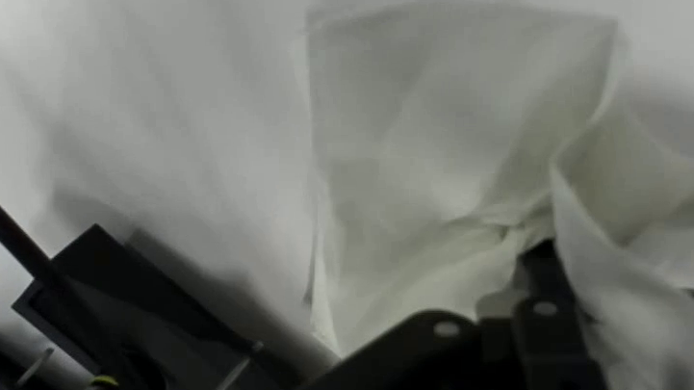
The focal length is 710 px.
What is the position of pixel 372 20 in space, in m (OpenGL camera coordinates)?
(0.006, 0.039, -0.157)

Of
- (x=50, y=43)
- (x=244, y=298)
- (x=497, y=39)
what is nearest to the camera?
(x=497, y=39)

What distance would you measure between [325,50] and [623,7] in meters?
0.067

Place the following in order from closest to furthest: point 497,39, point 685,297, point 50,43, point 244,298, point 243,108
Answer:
point 685,297 → point 497,39 → point 243,108 → point 50,43 → point 244,298

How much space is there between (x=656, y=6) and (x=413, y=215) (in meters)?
0.072

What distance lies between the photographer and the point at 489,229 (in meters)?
0.163

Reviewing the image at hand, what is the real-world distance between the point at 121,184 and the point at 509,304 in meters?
0.139

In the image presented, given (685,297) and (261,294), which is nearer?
(685,297)

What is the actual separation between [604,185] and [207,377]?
0.130m

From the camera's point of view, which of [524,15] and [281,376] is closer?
[524,15]

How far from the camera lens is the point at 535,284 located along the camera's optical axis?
13.9 centimetres

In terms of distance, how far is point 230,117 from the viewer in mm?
199

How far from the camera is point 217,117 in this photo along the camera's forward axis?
20.1cm

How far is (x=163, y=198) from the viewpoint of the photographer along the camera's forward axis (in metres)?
0.230

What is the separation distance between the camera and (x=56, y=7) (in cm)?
20.7

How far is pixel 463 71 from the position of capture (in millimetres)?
150

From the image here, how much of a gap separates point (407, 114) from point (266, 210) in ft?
0.221

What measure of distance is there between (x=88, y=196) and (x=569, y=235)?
0.168 meters

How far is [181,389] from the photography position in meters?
0.224

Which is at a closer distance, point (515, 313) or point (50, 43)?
point (515, 313)

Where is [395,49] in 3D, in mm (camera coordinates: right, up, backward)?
(11, 32, -155)

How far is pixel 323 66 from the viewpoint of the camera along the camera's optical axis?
0.541ft

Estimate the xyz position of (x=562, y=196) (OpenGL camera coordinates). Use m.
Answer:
(0.045, 0.000, -0.144)
